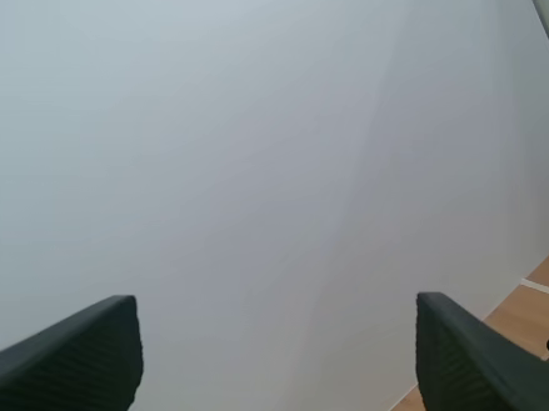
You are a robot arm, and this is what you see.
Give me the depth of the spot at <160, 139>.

56.2 centimeters

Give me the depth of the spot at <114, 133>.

54.7 centimeters

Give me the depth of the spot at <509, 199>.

73.3 centimeters

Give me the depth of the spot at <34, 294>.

53.9 centimeters

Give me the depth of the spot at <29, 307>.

53.8 centimeters

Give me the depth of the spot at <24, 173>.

52.6 centimeters

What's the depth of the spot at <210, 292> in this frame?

59.7 centimeters

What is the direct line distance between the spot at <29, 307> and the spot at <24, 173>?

14.1 centimeters

